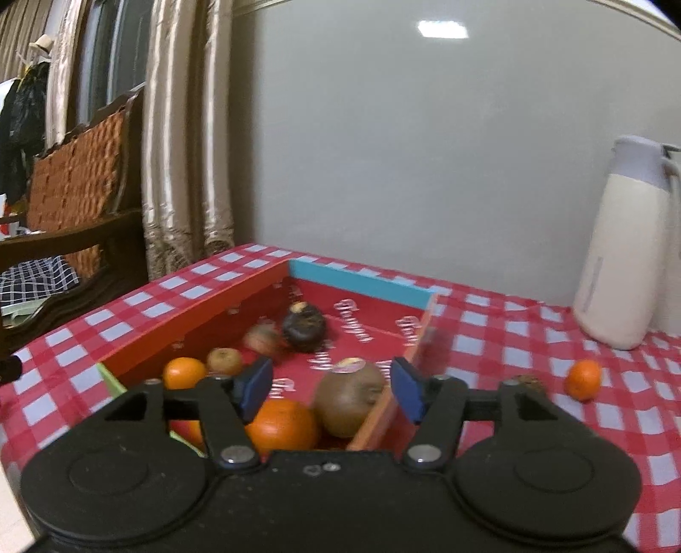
[INFO] the kiwi near column 348, row 390 camera range: 17.9 cm
[INFO] foreground pick, the dark fruit near column 303, row 327 vs the brown fruit near column 223, row 360: the brown fruit
[INFO] the dark fruit near column 303, row 327 breadth: 4.2 cm
